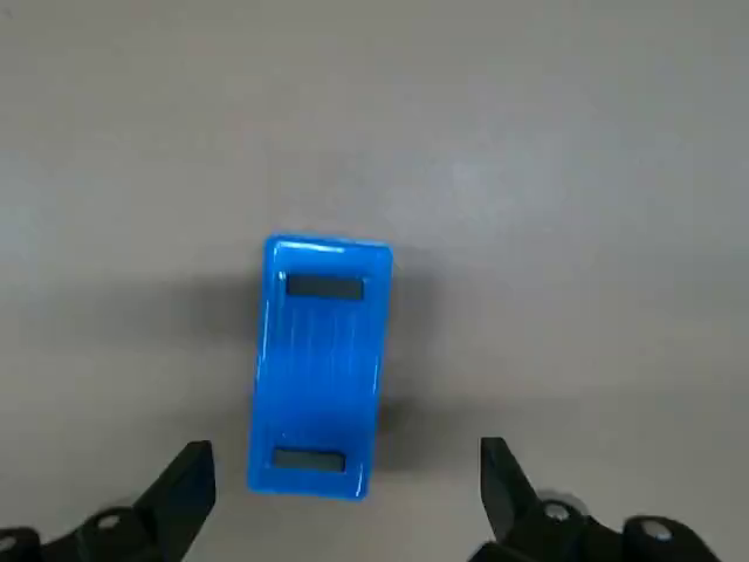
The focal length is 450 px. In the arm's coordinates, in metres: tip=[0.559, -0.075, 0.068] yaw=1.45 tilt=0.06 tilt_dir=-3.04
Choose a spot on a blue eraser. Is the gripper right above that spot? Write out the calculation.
Blue eraser: at (325, 286)
Spot straight below the gripper: (356, 413)
Error right in the picture ≈ -0.010 m
Error up in the picture ≈ 0.052 m
Picture right, in the arm's axes = (cos(yaw), sin(yaw)) = (cos(1.45), sin(1.45)) = (0.121, 0.993)
Picture up, in the arm's axes = (-sin(yaw), cos(yaw)) = (-0.993, 0.121)
Move = error right × picture right + error up × picture up = -0.010 × (0.121, 0.993) + 0.052 × (-0.993, 0.121) = (-0.053, -0.004) m
Target = tip + move = (0.559, -0.075) + (-0.053, -0.004) = (0.506, -0.079) m
Length of the move = √((-0.053)² + (-0.004)²) = 0.053 m
Lined up (within 0.02 m)? 0.053 ≥ 0.02, so no
